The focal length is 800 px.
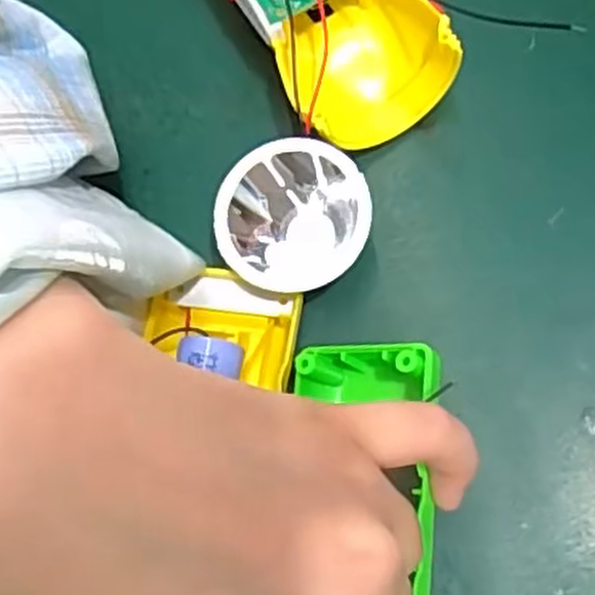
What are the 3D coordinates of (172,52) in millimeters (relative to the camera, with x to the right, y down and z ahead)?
(-40, -82, 281)

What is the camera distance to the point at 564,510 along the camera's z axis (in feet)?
0.741

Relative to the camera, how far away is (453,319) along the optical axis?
0.804 feet

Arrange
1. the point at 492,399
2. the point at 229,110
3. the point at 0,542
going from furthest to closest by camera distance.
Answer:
the point at 229,110
the point at 492,399
the point at 0,542

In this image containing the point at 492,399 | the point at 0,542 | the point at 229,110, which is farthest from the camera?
the point at 229,110

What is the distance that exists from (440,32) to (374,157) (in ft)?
0.143

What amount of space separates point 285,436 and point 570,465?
10.7 centimetres

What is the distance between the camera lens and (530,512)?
22.7cm

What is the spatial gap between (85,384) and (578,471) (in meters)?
0.145

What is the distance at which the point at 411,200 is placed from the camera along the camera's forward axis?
0.836ft

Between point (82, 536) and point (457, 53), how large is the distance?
0.556 ft

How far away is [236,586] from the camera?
0.146 metres

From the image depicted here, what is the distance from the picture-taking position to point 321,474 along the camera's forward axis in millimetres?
163

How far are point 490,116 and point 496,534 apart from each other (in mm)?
133

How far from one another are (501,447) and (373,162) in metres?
0.098

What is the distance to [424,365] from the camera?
0.215m

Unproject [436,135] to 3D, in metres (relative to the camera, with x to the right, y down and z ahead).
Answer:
(0.046, -0.053, 0.259)

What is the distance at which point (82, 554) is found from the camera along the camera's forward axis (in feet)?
0.475

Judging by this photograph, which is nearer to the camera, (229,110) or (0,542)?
(0,542)

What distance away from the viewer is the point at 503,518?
22.8 cm

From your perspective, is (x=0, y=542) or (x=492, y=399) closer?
(x=0, y=542)

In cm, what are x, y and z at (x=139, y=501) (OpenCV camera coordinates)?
(-2.7, 3.6, 14.7)
